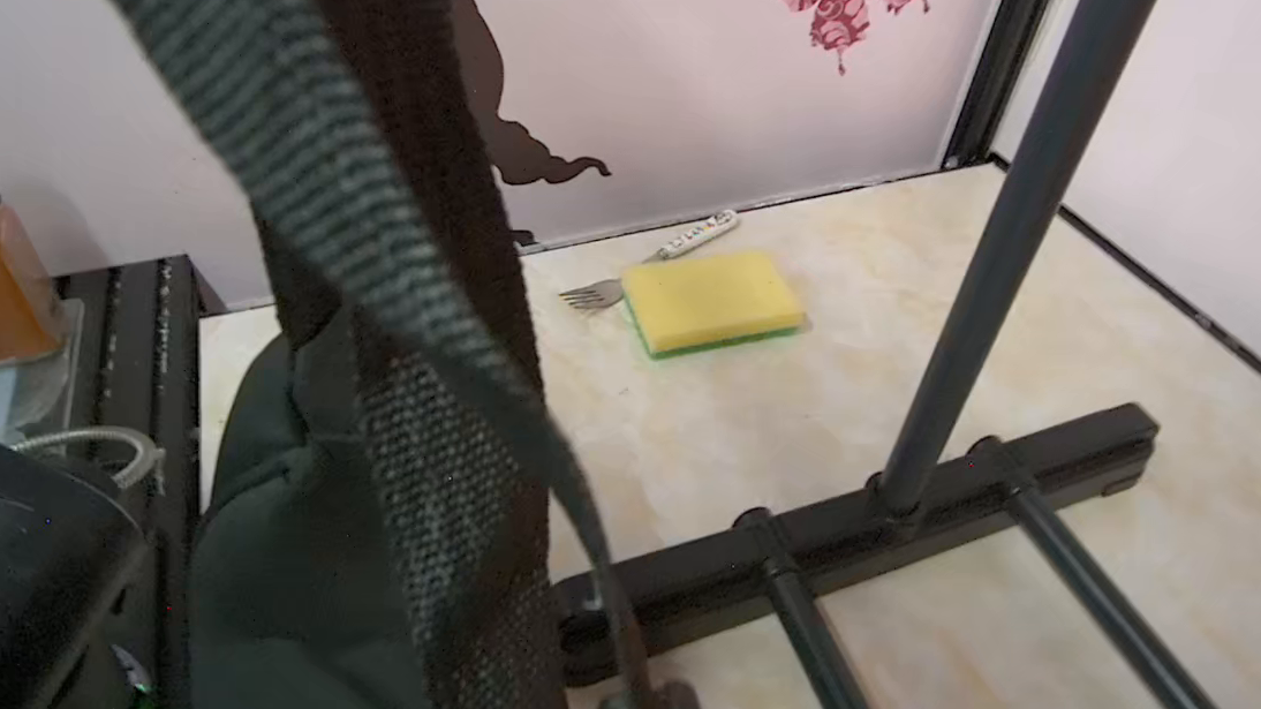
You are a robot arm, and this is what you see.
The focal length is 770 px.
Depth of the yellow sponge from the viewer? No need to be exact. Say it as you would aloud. Twenty-two inches.
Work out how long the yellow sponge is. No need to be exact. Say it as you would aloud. Five inches.
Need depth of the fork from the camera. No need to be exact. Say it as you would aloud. Twenty-three inches.
